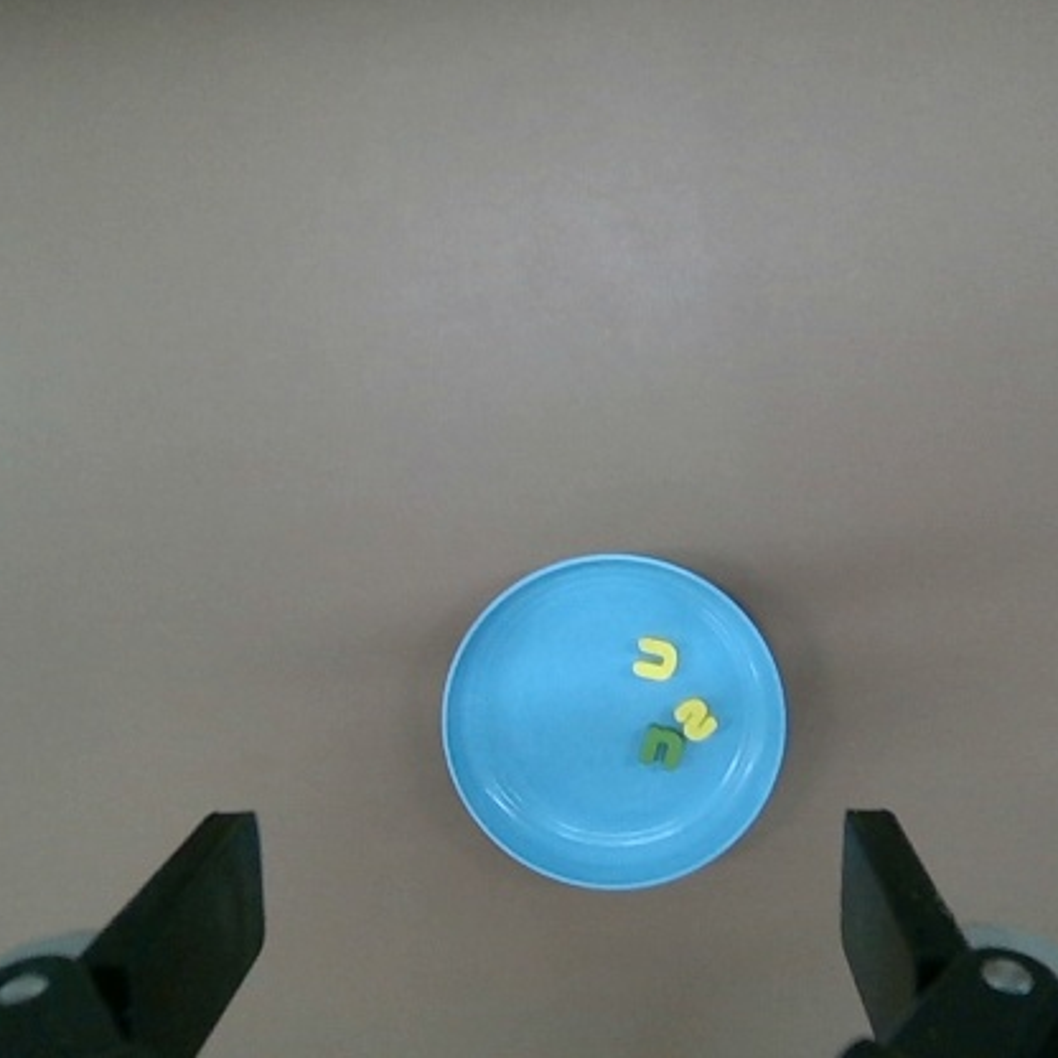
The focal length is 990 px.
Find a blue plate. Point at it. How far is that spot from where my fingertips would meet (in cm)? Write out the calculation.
Where the fingertips would meet: at (556, 831), depth ≈ 16.4 cm
Blue plate: at (550, 713), depth ≈ 58.6 cm
Forward = object depth - fingertip depth = 58.6 - 16.4 = 42.2 cm
Right of the fingertips ≈ -3.0 cm
Down from the fingertips ≈ 8.9 cm
Total distance = √(forward² + right² + down²) = √(42.2² + (-3.0)² + 8.9²) = 43.2 cm
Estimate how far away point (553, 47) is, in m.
0.56
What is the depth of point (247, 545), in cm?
58.6
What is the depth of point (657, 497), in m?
0.58
